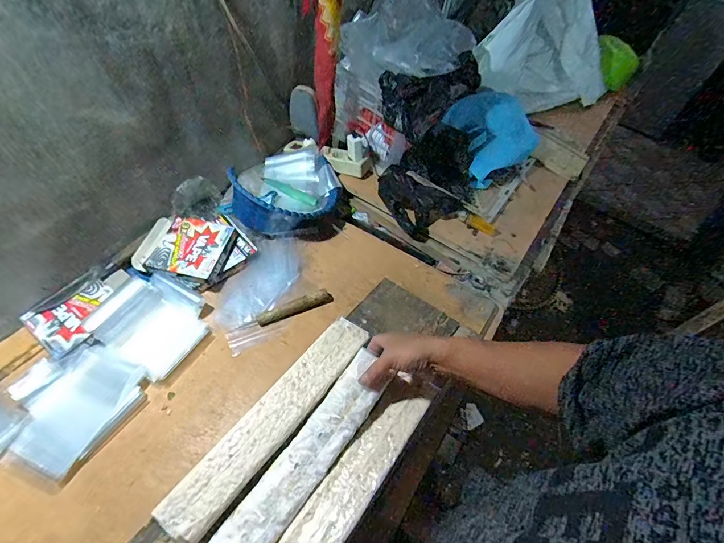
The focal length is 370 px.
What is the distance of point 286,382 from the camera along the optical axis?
575 millimetres

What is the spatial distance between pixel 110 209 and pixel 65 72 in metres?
0.243

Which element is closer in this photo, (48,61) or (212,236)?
(48,61)

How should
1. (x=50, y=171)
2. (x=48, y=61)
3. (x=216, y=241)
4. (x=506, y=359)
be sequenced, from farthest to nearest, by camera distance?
(x=216, y=241) → (x=50, y=171) → (x=48, y=61) → (x=506, y=359)

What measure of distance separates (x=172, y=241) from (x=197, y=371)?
0.290 meters

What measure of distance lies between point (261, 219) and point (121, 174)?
0.272 m

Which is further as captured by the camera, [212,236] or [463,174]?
[463,174]

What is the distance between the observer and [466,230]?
86.8 cm

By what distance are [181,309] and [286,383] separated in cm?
27.6

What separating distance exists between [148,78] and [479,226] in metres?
0.716

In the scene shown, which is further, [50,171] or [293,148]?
[293,148]

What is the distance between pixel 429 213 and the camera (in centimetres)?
88.7

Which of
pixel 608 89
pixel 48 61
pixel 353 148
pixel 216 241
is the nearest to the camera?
pixel 48 61

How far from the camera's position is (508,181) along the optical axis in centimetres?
97.6

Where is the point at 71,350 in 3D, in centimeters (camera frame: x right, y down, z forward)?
(-50.6, 13.7, 64.8)

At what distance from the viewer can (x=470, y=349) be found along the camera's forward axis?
1.589 feet

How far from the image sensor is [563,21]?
1.030m

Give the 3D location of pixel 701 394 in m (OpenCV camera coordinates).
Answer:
(0.244, 0.088, 0.267)

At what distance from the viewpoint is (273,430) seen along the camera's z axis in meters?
0.533

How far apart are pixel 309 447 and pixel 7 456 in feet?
1.524

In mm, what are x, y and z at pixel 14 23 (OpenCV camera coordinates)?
(-439, -314, 470)

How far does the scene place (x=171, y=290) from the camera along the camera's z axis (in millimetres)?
714

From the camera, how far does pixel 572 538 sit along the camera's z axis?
0.254m
